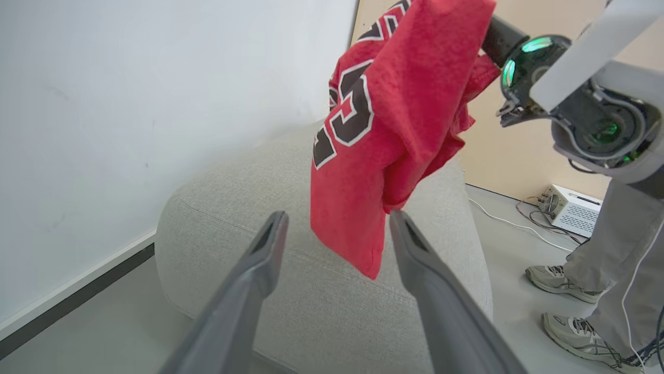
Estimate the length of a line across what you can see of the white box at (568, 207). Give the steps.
Physical size ~ 20.9 cm
Edge pixels: (561, 229), (575, 191)
Size in the image = sqrt((575 - 561)**2 + (229 - 191)**2) = 40 px
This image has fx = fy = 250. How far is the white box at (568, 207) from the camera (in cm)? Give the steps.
Distance = focal length * physical size / size in the image = 250 * 20.9 / 40 = 130.6 cm
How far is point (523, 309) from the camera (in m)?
0.790
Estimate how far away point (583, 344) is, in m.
0.669
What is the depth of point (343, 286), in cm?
33.8
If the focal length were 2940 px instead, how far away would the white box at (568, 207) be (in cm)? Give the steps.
Distance = focal length * physical size / size in the image = 2940 * 20.9 / 40 = 1536.1 cm
